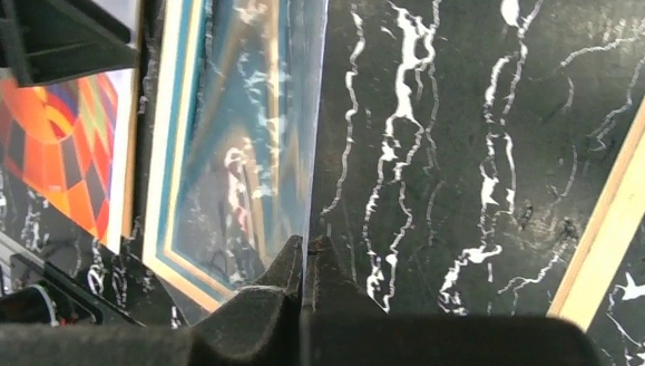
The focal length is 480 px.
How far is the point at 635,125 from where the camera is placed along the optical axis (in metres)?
0.225

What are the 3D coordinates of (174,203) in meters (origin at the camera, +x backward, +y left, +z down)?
(-0.428, 0.130, 0.018)

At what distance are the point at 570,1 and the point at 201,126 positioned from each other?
27.7 centimetres

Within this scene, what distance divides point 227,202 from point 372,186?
136mm

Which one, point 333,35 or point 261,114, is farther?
point 261,114

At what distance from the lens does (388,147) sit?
11.88 inches

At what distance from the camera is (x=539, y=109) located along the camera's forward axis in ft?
0.814

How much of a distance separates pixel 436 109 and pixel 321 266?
191 mm

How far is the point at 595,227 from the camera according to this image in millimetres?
241

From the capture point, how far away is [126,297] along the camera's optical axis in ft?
1.661

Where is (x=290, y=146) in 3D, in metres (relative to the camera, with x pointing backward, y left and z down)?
(-0.346, 0.023, -0.026)

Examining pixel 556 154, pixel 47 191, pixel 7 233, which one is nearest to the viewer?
pixel 556 154

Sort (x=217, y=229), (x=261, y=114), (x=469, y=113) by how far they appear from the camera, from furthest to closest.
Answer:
1. (x=217, y=229)
2. (x=261, y=114)
3. (x=469, y=113)

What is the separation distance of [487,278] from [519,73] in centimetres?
11.7

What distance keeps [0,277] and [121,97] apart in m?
0.417

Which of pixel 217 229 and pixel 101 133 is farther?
pixel 101 133

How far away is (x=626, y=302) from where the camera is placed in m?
0.239

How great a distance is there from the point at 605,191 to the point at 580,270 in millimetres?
43

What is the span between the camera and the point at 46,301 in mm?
582

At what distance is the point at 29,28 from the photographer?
322 mm

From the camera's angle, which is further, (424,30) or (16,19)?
(16,19)

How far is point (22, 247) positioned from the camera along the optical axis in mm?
629

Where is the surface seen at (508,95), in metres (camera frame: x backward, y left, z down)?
(-0.255, -0.099, -0.047)
